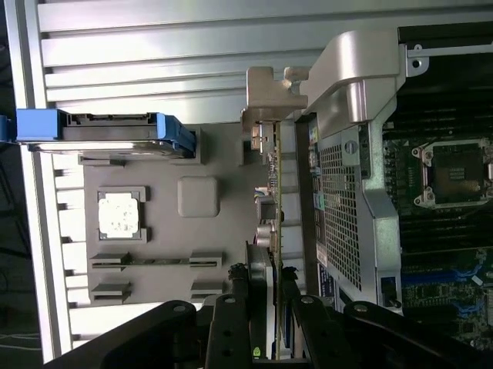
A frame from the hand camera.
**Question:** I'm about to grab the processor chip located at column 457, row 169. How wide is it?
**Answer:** To grasp the processor chip located at column 457, row 169, the gripper must open about 2.3 inches.

